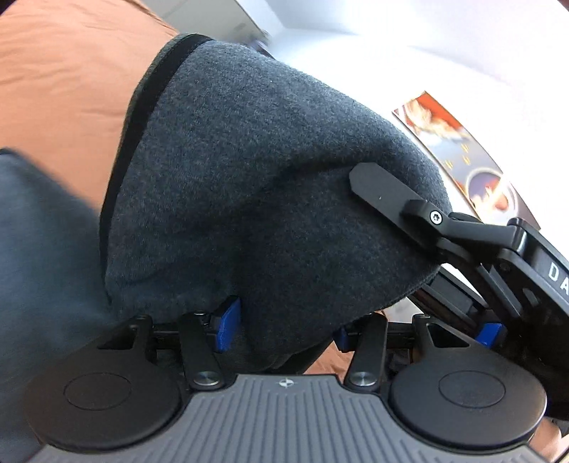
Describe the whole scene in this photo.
A black mechanical gripper is in the foreground, up close to a folded piece of dark grey fabric. Behind it is an orange surface that looks like cloth, with more dark fabric lying at the left. The background is bright and white, with a colourful printed picture at the right.
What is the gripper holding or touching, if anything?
Dark grey fabric
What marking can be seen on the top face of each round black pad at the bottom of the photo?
An oval outline
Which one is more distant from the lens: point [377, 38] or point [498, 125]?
point [377, 38]
